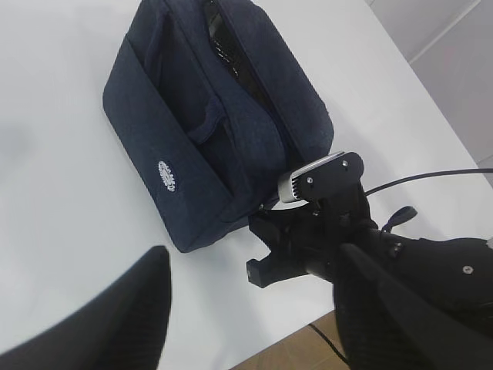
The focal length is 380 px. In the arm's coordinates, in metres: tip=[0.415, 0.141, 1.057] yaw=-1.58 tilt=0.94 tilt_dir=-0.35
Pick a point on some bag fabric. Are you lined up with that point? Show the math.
Bag fabric: pixel (214, 111)
Spot straight below the gripper: (117, 344)
Error right in the image: about 0.023 m
Error up in the image: about 0.154 m
Image right, in the arm's axes = (cos(yaw), sin(yaw)) = (cos(-1.58), sin(-1.58)) = (-0.009, -1.000)
Image up, in the arm's axes = (-sin(yaw), cos(yaw)) = (1.000, -0.009)
Move = error right * image right + error up * image up = 0.023 * (-0.009, -1.000) + 0.154 * (1.000, -0.009) = (0.154, -0.024) m
Target = tip + move = (0.415, 0.141) + (0.154, -0.024) = (0.569, 0.117) m
Distance to move = sqrt(0.154^2 + (-0.024)^2) = 0.156 m
Lined up (within 0.02 m)? 0.156 >= 0.02, so no
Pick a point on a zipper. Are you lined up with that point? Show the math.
Zipper: pixel (228, 49)
Spot straight below the gripper: (117, 344)
Error right in the image: about 0.036 m
Error up in the image: about 0.236 m
Image right, in the arm's axes = (cos(yaw), sin(yaw)) = (cos(-1.58), sin(-1.58)) = (-0.009, -1.000)
Image up, in the arm's axes = (-sin(yaw), cos(yaw)) = (1.000, -0.009)
Move = error right * image right + error up * image up = 0.036 * (-0.009, -1.000) + 0.236 * (1.000, -0.009) = (0.236, -0.038) m
Target = tip + move = (0.415, 0.141) + (0.236, -0.038) = (0.651, 0.103) m
Distance to move = sqrt(0.236^2 + (-0.038)^2) = 0.239 m
Lined up (within 0.02 m)? 0.239 >= 0.02, so no
